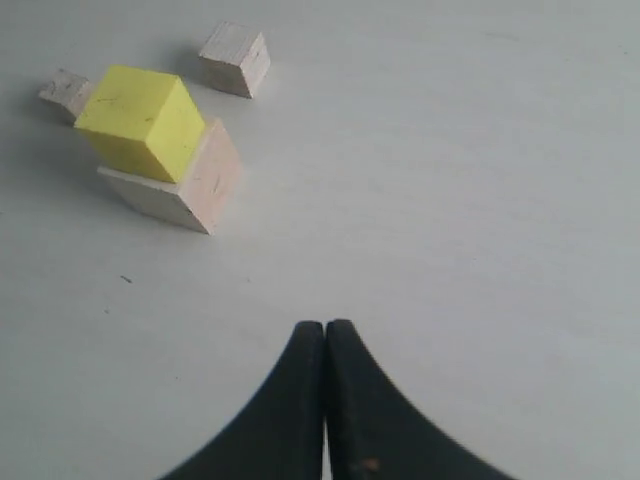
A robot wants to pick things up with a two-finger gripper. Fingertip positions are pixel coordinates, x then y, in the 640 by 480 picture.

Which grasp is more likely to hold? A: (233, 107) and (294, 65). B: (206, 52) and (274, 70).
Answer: B

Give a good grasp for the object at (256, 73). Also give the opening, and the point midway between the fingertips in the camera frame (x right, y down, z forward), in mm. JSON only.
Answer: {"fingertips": [[199, 77], [277, 57]], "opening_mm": 86, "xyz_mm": [-85, -163, 525]}

